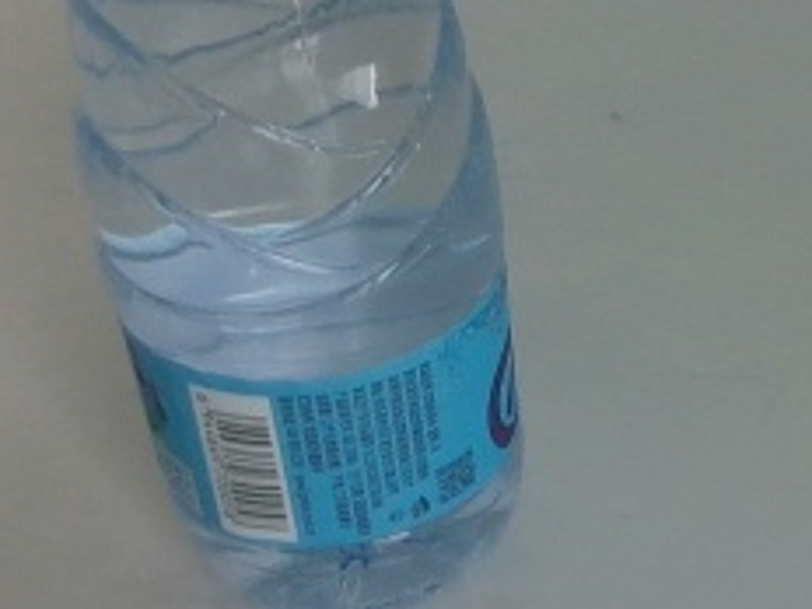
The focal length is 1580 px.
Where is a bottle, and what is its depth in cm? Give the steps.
Pixel: (281, 120)
Edges: (86, 176), (483, 115)
Apparent size = √((483 - 86)² + (176 - 115)²) = 402 px
Real size ≈ 6.2 cm
Distance from the camera = focal length · real size / apparent size = 1580 · 6.2 / 402 = 24.4 cm
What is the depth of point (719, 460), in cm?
32.2
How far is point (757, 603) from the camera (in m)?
0.291
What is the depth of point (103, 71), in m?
0.228
